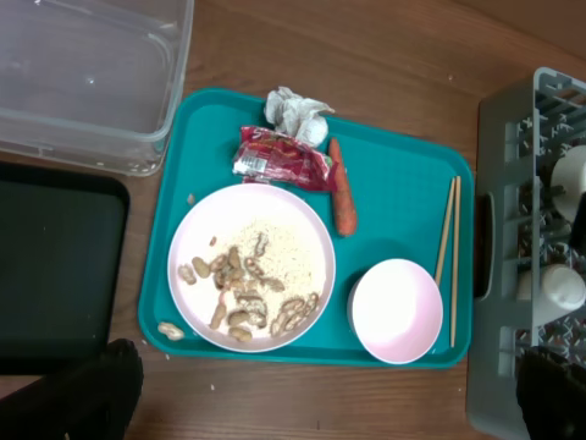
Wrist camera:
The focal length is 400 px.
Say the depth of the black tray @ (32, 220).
The depth is 0.39 metres.

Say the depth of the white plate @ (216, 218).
The depth is 0.44 metres.

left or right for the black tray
Easy: left.

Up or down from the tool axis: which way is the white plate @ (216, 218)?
Go down.

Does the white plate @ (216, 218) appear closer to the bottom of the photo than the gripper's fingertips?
No.

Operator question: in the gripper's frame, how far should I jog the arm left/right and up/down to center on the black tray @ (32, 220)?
The gripper should go 0.30 metres left and 0.10 metres down.

